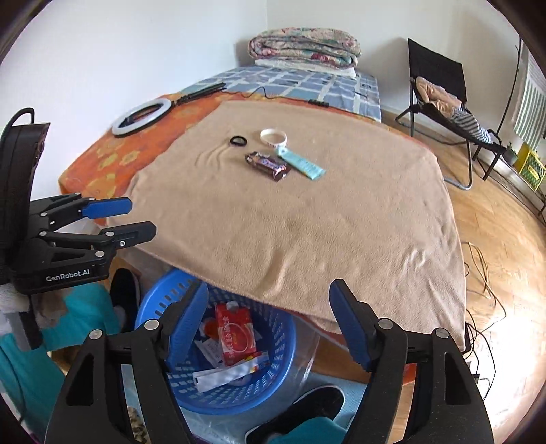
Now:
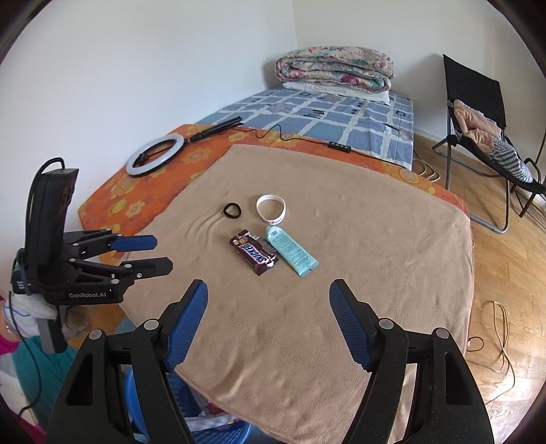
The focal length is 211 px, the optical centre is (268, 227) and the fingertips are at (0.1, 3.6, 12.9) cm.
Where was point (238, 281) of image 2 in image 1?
[258, 186]
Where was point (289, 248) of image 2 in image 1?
[298, 161]
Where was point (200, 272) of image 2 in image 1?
[217, 187]
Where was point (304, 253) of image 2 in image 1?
[311, 164]
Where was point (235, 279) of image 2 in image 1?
[255, 186]
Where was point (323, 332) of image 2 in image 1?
[345, 218]
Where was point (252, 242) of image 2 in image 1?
[265, 158]
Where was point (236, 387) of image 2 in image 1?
[281, 278]
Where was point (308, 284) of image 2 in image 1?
[320, 185]
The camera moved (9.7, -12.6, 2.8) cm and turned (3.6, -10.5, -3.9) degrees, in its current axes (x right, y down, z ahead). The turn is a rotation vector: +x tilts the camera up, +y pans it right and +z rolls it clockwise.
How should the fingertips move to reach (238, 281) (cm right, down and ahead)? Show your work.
In image 1: (258, 186)
Lens distortion: small
With the camera's turn undone = (258, 186) rotated by (-3.6, 10.5, 3.9) degrees = (299, 200)
Shift in y = 200 - 281 = -81 px
Pixels from centre = 200 - 227 = -27 px
Depth = (focal length × move down - pixels from centre × move ahead) / shift = (211 × (-12.6) - (-27) × 2.8) / (-81) = (-2658.6 - (-75.6)) / (-81) = -2583 / (-81) = 31.9 cm
Right of the camera ≈ -4.8 cm
Down from the camera ≈ 8.4 cm
From the fingertips = (right, down, depth) - fingertips = (-4.8, 8.4, 31.9) - (0.1, 3.6, 12.9) = (-4.9, 4.8, 19.0) cm
Would the fingertips close on that exact spot? no
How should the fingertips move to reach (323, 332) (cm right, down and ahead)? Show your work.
In image 1: (345, 218)
Lens distortion: too large to triangulate
Depth by eye ≈ 25.0 cm
Right of the camera ≈ 7.3 cm
Down from the camera ≈ 14.1 cm
From the fingertips = (right, down, depth) - fingertips = (7.3, 14.1, 25.0) - (0.1, 3.6, 12.9) = (7.2, 10.5, 12.1) cm
Would the fingertips close on that exact spot? no
